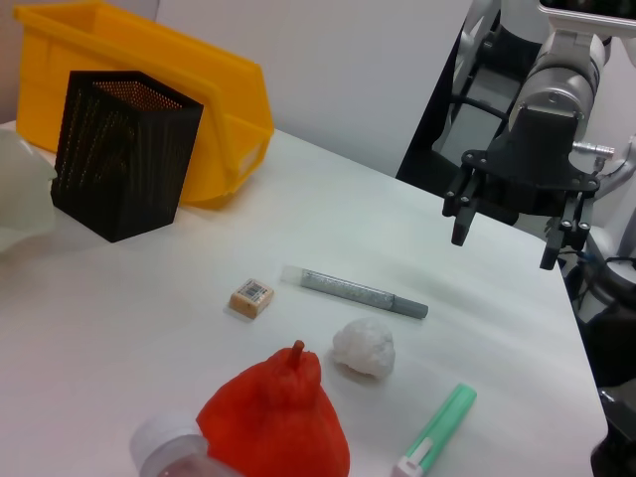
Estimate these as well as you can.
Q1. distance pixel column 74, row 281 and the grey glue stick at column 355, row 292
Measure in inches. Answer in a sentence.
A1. A string stretched from pixel column 74, row 281 to the grey glue stick at column 355, row 292 would measure 8.7 in.

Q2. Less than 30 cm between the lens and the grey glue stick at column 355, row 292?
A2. no

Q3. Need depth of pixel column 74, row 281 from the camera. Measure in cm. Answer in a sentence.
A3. The estimated depth of pixel column 74, row 281 from the camera is 41.1 cm.

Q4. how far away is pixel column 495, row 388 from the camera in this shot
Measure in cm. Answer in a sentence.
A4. From the viewpoint of this photo, pixel column 495, row 388 is 47.3 cm away.

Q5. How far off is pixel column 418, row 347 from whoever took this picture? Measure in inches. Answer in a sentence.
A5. Measured from the camera, pixel column 418, row 347 is 19.1 in away.

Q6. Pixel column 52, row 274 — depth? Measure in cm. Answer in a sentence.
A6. The estimated depth of pixel column 52, row 274 from the camera is 41.0 cm.

